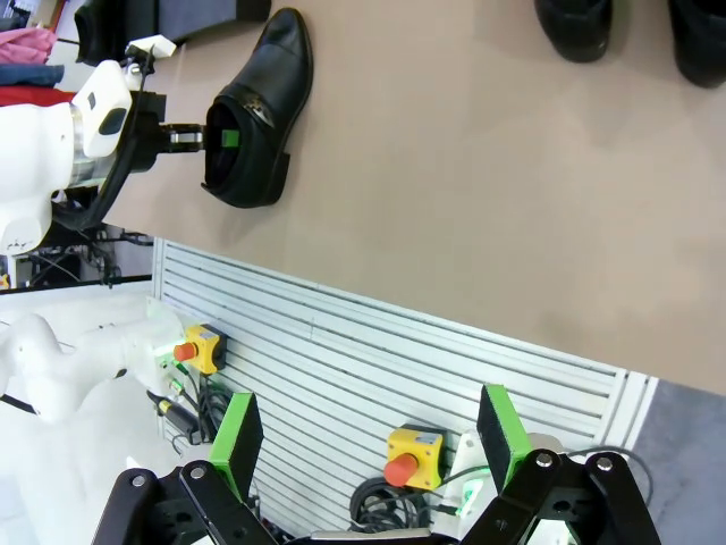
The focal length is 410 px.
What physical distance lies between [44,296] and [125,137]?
159.4cm

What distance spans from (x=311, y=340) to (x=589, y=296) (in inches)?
18.62

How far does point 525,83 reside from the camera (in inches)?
13.78

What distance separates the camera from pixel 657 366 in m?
0.310

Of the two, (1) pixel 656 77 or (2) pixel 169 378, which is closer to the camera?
(1) pixel 656 77

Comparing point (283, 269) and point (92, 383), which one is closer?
point (283, 269)

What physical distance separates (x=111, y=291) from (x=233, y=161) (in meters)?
0.939

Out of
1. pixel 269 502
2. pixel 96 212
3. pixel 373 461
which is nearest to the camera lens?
pixel 96 212

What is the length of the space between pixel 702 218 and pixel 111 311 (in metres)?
1.343

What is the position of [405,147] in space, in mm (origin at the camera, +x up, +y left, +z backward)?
(143, -45, -425)

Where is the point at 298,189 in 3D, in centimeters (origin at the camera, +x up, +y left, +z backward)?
(11.5, 8.1, -50.6)

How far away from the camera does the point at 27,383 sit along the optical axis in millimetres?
554

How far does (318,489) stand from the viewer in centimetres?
73.3

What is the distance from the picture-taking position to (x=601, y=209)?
0.329 meters

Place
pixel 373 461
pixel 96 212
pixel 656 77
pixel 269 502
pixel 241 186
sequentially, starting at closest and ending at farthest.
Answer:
pixel 656 77 < pixel 96 212 < pixel 241 186 < pixel 373 461 < pixel 269 502

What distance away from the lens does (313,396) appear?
0.711 meters

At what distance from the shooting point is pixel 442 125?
15.76 inches

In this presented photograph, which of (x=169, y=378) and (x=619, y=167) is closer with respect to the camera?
(x=619, y=167)

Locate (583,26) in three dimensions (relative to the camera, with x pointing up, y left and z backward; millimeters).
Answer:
(204, -177, -252)

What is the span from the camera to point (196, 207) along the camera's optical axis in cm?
61.9

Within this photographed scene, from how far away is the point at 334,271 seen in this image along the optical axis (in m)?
0.490

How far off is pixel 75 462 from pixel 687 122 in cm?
160.5

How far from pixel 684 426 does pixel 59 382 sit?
1618mm
